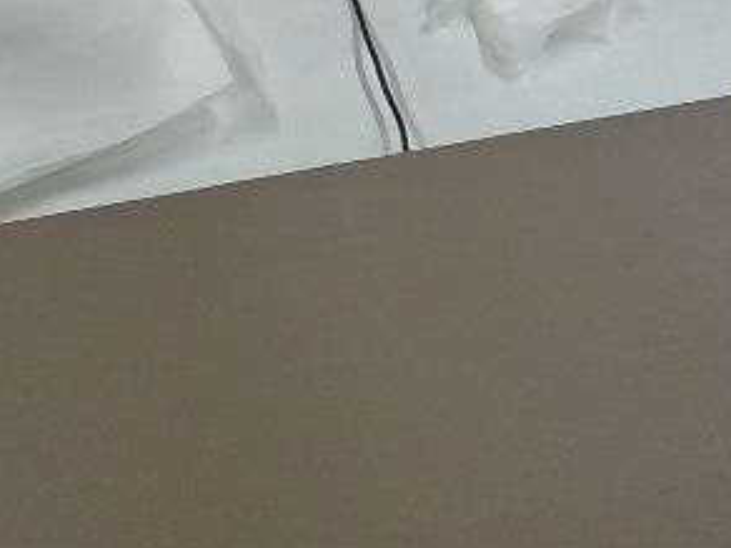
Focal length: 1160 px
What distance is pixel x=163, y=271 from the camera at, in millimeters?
approximately 468 mm
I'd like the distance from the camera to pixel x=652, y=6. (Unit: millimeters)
approximately 684 mm
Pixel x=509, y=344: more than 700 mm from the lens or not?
no
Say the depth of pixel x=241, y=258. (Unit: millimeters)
approximately 470 mm
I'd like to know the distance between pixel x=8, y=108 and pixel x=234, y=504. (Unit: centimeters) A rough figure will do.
approximately 31 cm
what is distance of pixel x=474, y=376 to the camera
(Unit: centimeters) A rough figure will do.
approximately 44 cm
